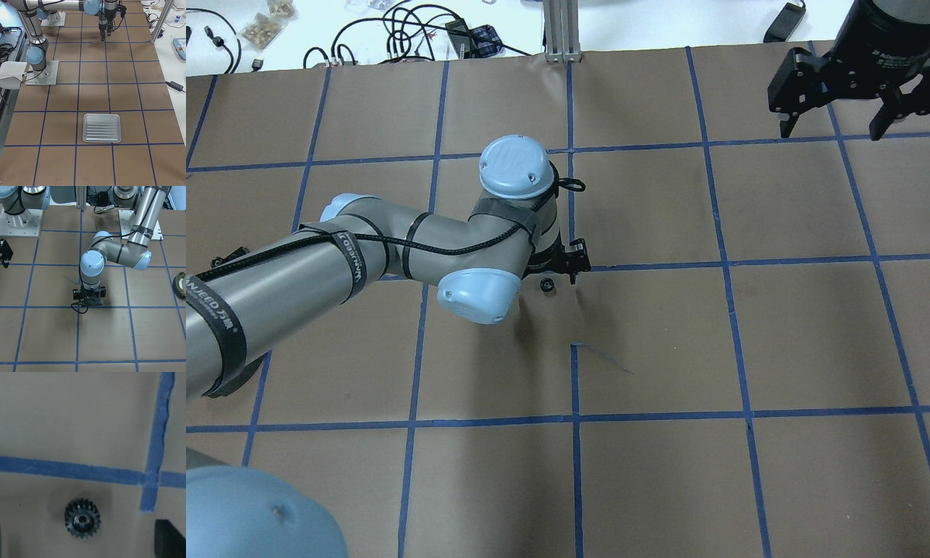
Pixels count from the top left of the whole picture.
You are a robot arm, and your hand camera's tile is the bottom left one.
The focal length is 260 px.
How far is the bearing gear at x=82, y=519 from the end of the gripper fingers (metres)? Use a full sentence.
Distance from the claw tips to the bearing gear at x=82, y=519 is estimated at 0.006m.
